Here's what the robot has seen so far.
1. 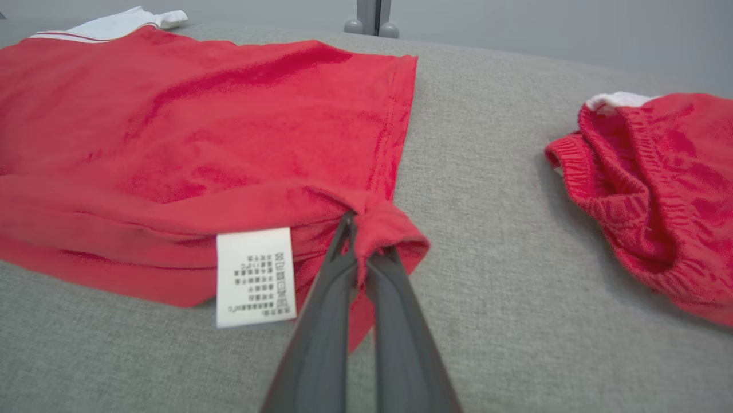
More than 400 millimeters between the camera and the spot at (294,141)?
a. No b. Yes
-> a
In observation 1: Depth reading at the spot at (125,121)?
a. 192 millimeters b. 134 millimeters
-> a
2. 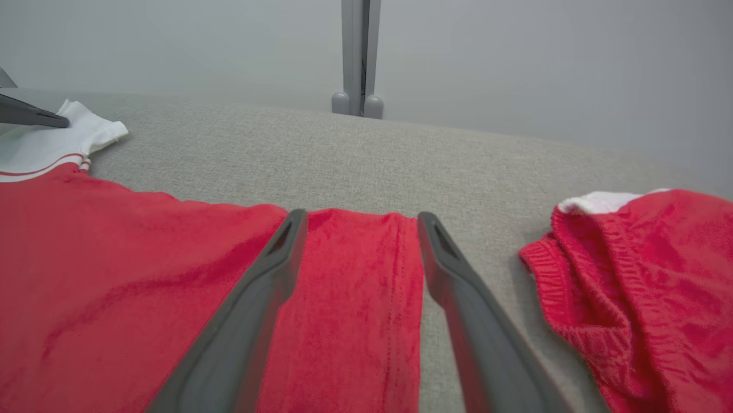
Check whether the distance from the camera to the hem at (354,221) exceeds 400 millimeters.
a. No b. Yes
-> a
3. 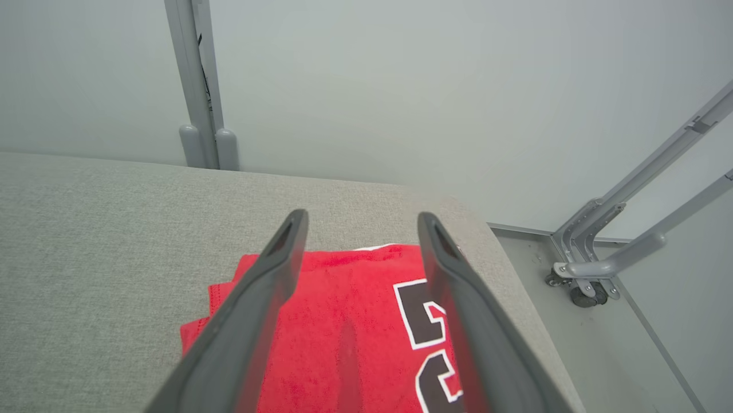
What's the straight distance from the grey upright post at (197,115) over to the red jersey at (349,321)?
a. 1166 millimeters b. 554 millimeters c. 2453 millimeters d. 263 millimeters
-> b
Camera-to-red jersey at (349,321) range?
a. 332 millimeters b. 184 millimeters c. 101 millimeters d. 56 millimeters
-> b
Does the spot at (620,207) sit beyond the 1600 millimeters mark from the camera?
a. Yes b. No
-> b
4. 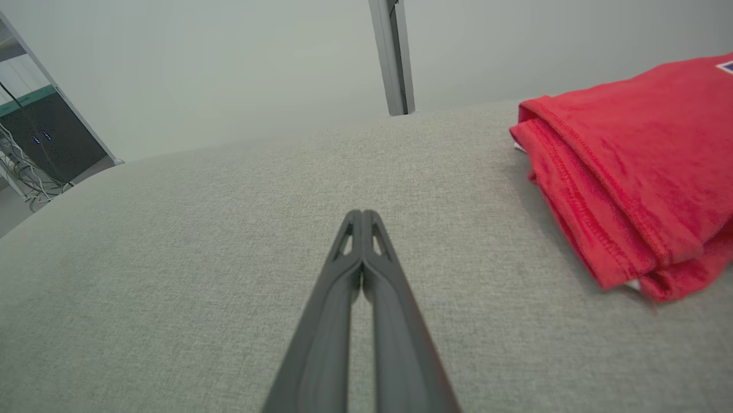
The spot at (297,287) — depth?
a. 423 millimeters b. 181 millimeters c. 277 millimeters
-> b
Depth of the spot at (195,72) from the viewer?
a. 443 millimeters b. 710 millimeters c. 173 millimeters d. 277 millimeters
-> b
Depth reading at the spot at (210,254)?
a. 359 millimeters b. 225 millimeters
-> b
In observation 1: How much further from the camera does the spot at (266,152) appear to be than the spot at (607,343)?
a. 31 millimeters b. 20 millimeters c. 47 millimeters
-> c
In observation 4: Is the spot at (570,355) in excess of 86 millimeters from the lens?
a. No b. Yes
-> b
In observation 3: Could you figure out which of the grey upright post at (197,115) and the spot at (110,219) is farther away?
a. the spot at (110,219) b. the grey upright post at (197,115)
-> b
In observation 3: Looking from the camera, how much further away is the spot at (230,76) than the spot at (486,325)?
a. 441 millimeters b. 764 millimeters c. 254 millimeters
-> a
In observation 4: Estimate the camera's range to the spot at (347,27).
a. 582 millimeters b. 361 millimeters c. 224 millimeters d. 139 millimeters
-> a
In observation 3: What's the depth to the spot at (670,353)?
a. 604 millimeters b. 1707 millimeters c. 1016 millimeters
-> a
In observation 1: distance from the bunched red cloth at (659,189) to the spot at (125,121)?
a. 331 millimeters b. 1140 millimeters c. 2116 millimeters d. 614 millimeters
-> a
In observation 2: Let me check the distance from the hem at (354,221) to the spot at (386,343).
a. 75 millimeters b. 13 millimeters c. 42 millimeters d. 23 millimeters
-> a
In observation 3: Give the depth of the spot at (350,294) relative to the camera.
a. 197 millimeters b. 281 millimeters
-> a
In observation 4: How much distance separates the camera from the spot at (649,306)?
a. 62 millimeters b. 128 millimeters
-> b
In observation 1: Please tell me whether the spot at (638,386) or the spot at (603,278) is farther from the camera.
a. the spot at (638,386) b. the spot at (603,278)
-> b
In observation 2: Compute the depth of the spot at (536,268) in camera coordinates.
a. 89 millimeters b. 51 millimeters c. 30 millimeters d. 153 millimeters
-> d
